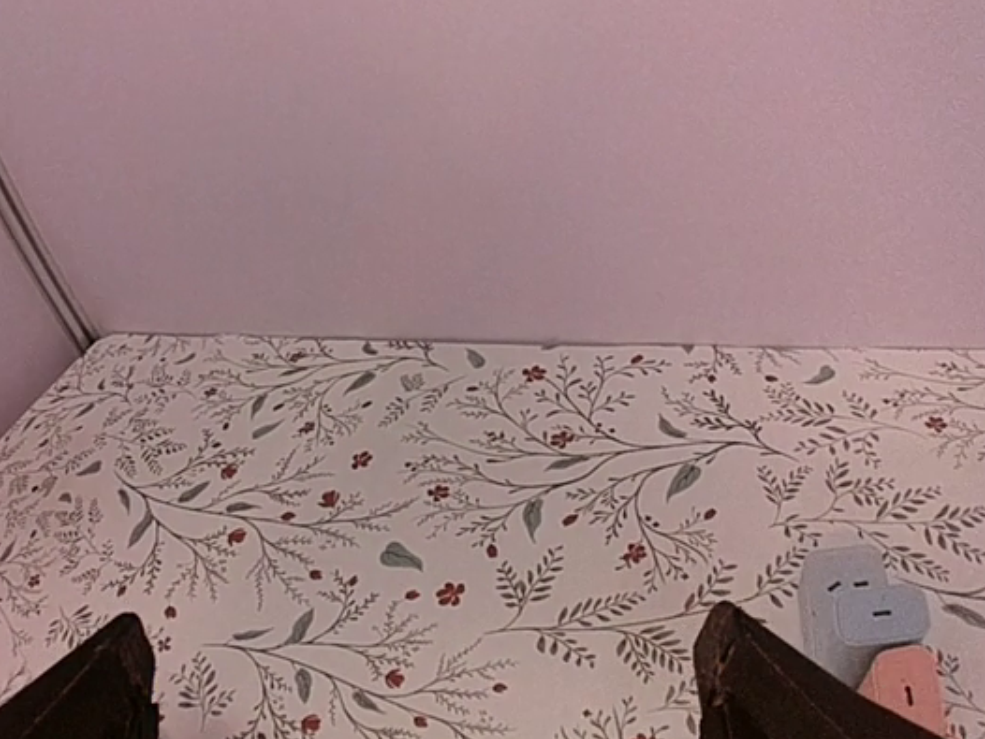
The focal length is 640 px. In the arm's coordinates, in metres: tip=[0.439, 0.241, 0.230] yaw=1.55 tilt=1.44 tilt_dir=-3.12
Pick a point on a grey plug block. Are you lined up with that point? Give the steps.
Grey plug block: pixel (856, 597)
Where the gripper would land if it went straight down: below the image
Error right in the image: about 0.136 m
Error up in the image: about 0.057 m
Image right, in the arm's axes = (cos(yaw), sin(yaw)) = (cos(1.55), sin(1.55)) = (0.021, 1.000)
Image up, in the arm's axes = (-sin(yaw), cos(yaw)) = (-1.000, 0.021)
Move = error right * image right + error up * image up = 0.136 * (0.021, 1.000) + 0.057 * (-1.000, 0.021) = (-0.054, 0.137) m
Goal = tip + move = (0.439, 0.241) + (-0.054, 0.137) = (0.385, 0.378) m
Distance to move = sqrt((-0.054)^2 + 0.137^2) = 0.147 m
Lined up (within 0.02 m)? 0.147 >= 0.02, so no
